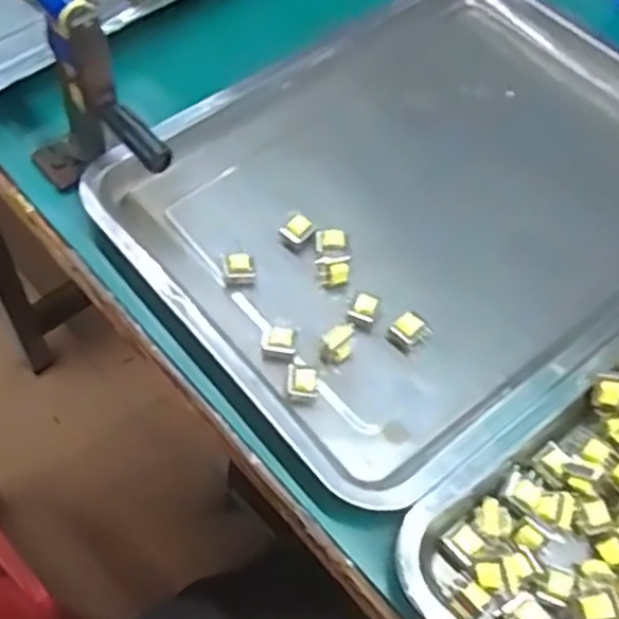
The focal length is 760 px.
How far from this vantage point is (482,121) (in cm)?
58.5

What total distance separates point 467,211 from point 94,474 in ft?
2.573

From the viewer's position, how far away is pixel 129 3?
0.602 metres

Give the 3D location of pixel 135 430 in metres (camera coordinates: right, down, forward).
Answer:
(-0.279, 0.195, 1.167)

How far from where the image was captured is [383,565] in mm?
405

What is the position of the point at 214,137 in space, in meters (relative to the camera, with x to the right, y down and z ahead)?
(-0.067, -0.116, 0.524)

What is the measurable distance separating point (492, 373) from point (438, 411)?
43mm

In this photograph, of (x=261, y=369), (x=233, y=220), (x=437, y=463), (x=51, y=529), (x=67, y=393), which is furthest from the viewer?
(x=67, y=393)

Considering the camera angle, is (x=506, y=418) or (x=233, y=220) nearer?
(x=506, y=418)

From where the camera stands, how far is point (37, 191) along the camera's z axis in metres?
0.498

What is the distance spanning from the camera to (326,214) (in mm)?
519

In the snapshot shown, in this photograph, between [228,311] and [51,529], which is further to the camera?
[51,529]

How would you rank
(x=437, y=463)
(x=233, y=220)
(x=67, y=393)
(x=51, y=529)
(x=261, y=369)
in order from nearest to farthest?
(x=437, y=463), (x=261, y=369), (x=233, y=220), (x=51, y=529), (x=67, y=393)

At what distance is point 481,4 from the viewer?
0.632 meters

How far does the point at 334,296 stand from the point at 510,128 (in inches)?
8.01

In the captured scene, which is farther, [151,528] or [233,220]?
[151,528]

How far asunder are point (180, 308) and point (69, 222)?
117mm

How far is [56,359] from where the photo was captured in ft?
3.947

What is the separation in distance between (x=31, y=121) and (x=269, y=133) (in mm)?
178

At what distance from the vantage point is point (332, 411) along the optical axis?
441 mm

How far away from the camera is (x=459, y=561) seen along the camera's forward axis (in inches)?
15.46

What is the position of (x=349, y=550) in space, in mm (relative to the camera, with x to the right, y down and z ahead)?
(20, 130, 404)

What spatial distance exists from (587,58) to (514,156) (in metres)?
0.104
